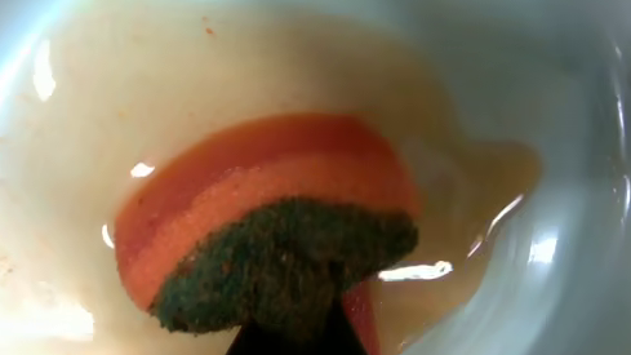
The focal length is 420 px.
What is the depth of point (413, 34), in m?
0.09
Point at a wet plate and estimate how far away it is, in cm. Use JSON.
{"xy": [29, 20], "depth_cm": 7.0}
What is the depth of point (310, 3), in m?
0.08
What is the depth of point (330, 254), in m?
0.09
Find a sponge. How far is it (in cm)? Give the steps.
Position in the image: (272, 234)
Opposite edges: (161, 322), (374, 130)
Size in pixels = √((374 − 161)² + (322 − 130)²) = 287 px
Real size ≈ 6.5 cm
Depth = focal length × real size / size in pixels = 420 × 6.5 / 287 = 9.5 cm
